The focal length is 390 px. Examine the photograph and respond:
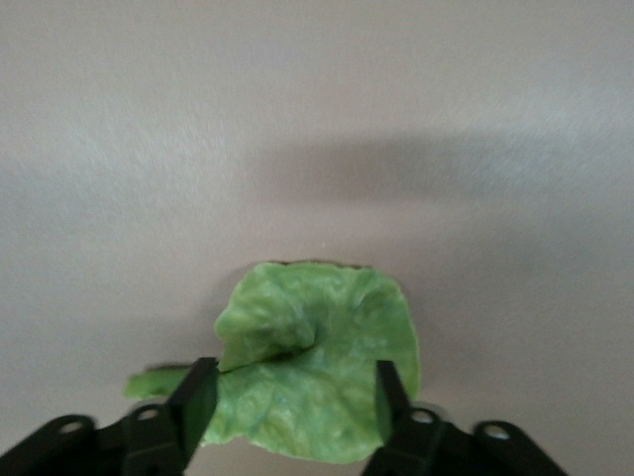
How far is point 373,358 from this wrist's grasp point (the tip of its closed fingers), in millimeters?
40

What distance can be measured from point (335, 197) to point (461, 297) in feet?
0.279

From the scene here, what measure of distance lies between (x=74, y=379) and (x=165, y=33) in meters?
0.180

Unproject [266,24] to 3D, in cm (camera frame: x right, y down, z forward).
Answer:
(-2.4, -10.0, 17.5)

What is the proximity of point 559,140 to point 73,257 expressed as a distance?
0.249m

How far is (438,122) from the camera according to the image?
0.186 metres

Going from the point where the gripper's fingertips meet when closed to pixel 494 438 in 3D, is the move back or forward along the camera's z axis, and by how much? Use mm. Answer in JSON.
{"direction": "back", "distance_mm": 64}

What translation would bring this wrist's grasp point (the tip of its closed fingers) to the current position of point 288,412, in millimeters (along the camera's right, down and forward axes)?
(-4, 16, 11)

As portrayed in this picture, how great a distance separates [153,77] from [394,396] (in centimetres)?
17.1

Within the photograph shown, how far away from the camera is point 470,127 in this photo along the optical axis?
0.187 m

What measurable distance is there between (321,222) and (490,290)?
0.318ft

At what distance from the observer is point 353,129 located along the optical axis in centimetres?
18.5

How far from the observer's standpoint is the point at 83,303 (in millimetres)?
195

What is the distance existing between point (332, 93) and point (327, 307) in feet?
0.332

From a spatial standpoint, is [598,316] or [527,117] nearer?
[527,117]

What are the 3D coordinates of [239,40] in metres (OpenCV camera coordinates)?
(-0.037, -0.093, 0.176)

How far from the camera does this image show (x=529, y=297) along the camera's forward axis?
0.670 ft

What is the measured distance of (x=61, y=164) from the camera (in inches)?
7.17

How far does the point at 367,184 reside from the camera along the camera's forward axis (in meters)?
0.190

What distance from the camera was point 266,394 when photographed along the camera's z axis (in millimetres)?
174

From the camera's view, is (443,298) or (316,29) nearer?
(316,29)

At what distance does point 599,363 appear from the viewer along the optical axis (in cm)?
21.3

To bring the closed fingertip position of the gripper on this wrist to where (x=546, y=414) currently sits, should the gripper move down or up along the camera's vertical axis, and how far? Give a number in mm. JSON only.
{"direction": "down", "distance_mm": 36}

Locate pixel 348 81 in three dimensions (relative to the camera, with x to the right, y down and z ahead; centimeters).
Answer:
(1.3, -7.6, 18.1)

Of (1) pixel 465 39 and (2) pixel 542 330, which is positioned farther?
(2) pixel 542 330
